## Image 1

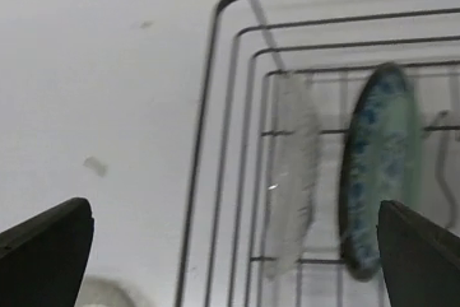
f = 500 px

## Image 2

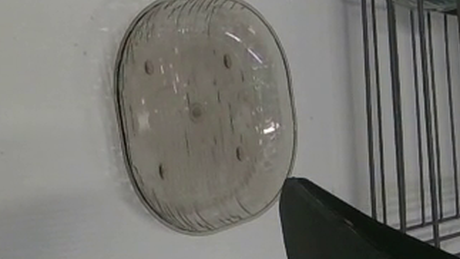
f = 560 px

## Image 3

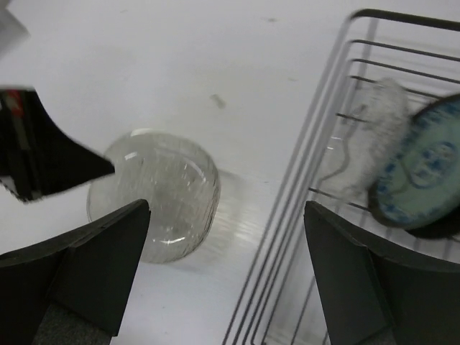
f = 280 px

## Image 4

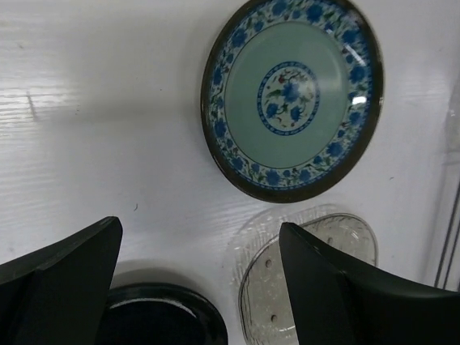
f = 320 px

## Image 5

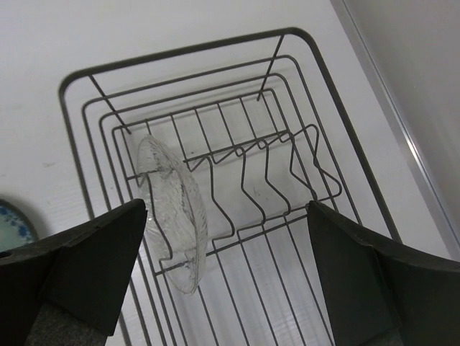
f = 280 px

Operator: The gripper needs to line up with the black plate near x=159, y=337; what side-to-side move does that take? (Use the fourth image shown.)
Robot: Left: 1.4 inches
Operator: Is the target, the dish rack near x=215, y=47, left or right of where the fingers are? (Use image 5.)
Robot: Left
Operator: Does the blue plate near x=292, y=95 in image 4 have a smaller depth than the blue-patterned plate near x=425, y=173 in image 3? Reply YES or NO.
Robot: YES
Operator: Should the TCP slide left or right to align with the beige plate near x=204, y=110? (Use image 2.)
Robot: Right
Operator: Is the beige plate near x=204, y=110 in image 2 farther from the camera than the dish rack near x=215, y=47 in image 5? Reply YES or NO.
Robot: YES
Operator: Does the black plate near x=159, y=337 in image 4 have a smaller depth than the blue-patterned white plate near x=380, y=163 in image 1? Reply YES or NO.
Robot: YES
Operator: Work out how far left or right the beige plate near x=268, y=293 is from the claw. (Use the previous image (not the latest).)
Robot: Right: 2.3 inches
